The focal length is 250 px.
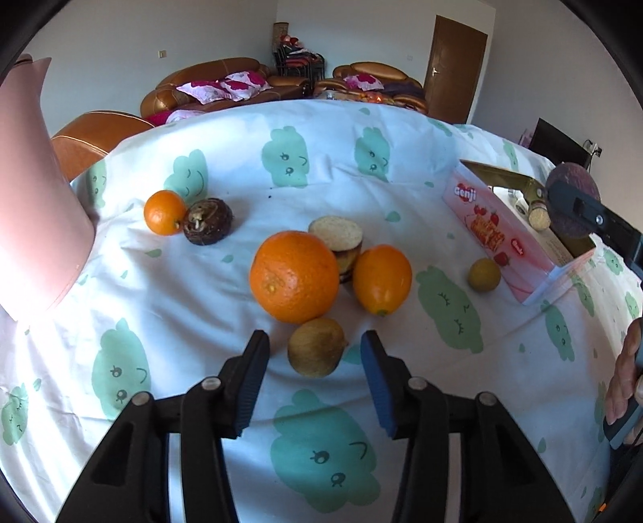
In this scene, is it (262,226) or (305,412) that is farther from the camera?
(262,226)

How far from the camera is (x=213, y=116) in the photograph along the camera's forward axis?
0.630 feet

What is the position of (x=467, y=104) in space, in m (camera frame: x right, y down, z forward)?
(2.619, -2.914, 2.827)

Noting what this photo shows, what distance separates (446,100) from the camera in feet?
9.62

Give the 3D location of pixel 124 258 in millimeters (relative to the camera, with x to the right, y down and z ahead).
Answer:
(-141, -13, 144)

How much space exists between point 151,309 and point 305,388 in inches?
3.92

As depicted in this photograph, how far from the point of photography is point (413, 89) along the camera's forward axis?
2525 millimetres

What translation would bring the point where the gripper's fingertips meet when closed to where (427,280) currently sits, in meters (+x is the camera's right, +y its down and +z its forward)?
(0.078, -0.031, 0.026)

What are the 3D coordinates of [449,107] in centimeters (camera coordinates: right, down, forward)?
(231.3, -287.6, 300.4)

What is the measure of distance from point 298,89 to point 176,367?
3.42 meters

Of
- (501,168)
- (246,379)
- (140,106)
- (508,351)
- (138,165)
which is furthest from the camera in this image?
(140,106)

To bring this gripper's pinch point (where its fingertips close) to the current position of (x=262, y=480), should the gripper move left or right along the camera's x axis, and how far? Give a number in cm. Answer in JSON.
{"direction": "left", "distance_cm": 2.2}

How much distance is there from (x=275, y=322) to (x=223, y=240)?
0.08 metres

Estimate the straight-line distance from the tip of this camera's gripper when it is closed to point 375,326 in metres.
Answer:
0.04

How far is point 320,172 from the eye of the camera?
0.720ft

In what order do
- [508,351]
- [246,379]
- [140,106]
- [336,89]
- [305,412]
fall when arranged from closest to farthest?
[246,379], [305,412], [508,351], [140,106], [336,89]

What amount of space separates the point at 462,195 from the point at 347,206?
4.66 inches

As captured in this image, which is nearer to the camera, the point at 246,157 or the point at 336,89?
the point at 246,157

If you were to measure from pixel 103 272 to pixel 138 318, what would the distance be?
67 millimetres

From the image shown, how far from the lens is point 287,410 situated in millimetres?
100

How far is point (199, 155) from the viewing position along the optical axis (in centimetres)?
19.2

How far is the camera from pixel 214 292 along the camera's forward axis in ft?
0.46

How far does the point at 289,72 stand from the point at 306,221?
4028mm

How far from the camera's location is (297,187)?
0.21 metres

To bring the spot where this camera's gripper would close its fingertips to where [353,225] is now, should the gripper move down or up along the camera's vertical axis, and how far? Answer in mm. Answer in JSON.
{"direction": "up", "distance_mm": 64}

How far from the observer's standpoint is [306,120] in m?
0.21

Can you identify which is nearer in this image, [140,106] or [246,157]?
[246,157]
